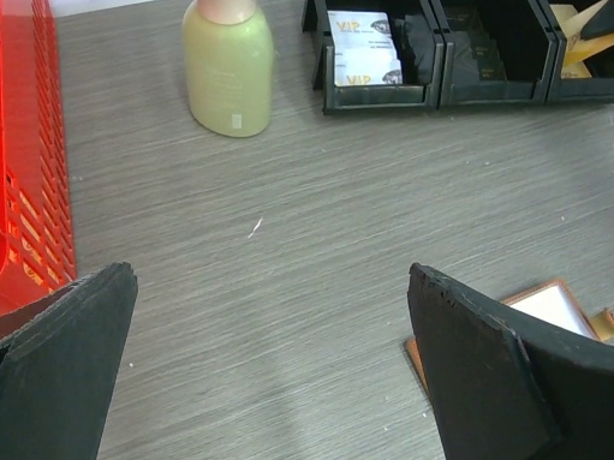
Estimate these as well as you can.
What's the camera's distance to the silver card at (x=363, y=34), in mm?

Approximately 533 mm

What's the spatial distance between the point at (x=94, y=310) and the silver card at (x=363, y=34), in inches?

Approximately 19.6 in

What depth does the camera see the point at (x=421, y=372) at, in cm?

Approximately 39.4 cm

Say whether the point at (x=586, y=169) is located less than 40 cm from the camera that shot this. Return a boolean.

False

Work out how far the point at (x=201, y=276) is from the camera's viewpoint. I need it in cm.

Approximately 41.2 cm

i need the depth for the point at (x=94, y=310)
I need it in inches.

Approximately 4.5 in

